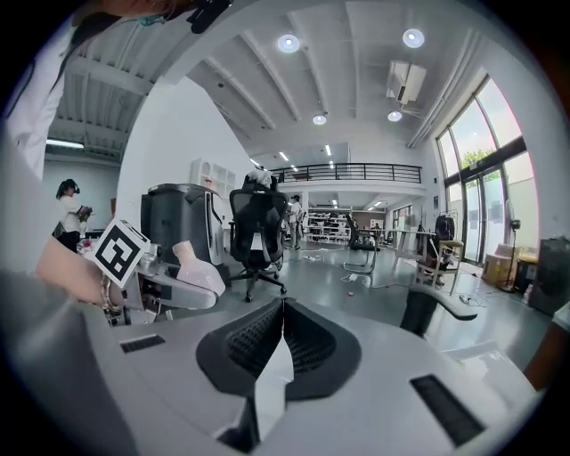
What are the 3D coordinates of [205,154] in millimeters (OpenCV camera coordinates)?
(-1585, -1525, 2215)

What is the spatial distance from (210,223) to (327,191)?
545.1 centimetres

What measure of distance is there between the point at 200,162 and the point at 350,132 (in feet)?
21.07

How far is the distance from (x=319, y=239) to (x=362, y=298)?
5136 millimetres

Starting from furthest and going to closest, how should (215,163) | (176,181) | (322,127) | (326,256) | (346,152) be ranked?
(346,152)
(322,127)
(326,256)
(215,163)
(176,181)

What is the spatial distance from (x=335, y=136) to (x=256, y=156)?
4.24m

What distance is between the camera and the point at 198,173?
2.07 meters

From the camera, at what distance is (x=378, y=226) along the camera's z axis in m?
7.41

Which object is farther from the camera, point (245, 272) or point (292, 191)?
point (292, 191)

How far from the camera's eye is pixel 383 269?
219.1cm

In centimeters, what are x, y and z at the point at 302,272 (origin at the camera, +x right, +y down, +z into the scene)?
(26.7, 65.3, 203.9)

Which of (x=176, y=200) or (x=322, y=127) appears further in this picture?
(x=322, y=127)

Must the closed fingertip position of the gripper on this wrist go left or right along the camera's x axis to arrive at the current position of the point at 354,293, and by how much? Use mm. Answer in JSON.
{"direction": "right", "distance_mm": 809}

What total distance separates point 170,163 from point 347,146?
279.29 inches

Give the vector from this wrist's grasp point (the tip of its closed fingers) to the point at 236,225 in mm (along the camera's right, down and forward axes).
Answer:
(-451, -105, 1109)

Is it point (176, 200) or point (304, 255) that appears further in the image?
point (304, 255)

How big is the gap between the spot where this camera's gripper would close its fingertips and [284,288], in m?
1.39

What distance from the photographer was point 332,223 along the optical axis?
609.7 centimetres

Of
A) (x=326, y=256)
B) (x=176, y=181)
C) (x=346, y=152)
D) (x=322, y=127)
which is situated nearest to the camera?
(x=176, y=181)

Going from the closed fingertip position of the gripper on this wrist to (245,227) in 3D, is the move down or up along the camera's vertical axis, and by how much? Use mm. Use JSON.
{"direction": "up", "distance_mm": 88}

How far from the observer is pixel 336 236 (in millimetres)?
6143

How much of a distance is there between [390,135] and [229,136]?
6805 mm

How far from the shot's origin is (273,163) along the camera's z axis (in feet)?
24.67

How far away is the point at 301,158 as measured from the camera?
23.370ft

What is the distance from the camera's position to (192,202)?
1036mm

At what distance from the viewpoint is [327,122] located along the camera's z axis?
16.962 ft

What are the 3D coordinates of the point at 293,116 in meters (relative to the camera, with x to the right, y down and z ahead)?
(0.377, -5.317, 5.063)
